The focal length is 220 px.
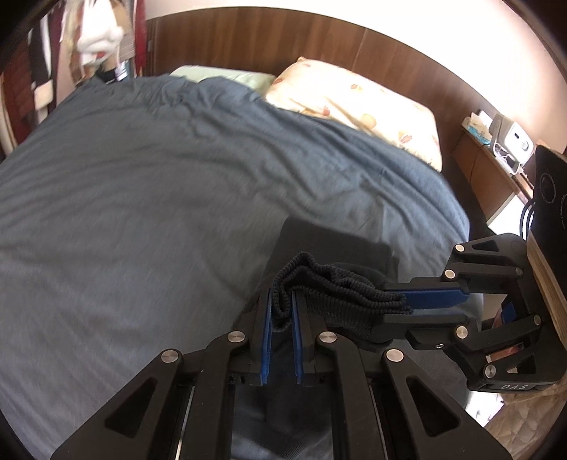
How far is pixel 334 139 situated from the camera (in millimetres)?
496

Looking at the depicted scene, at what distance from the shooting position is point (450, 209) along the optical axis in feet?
1.387

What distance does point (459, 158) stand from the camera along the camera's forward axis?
24.93 inches

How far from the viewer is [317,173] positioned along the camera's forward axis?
0.432 metres

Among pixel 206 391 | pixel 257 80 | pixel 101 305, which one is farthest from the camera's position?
pixel 257 80

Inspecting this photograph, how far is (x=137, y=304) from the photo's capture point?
219 mm

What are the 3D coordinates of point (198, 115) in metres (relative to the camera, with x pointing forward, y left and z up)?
(0.501, 0.227, 0.340)

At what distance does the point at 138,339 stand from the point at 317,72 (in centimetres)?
81.8

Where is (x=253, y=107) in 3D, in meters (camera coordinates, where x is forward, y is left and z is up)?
(0.543, 0.081, 0.379)

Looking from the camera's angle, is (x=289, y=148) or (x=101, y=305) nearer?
(x=101, y=305)

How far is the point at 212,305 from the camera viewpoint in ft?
0.806

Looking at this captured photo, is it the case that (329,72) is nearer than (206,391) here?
No

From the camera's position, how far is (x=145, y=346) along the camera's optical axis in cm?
19.4

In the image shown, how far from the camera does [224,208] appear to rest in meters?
0.340

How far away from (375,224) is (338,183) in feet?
0.381

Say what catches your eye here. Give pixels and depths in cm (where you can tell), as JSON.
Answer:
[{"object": "blue blanket", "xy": [160, 198], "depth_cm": 32.5}, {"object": "ribbed waistband", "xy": [341, 293]}]

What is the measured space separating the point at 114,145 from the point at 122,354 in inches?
18.97

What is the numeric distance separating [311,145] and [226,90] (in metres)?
0.338
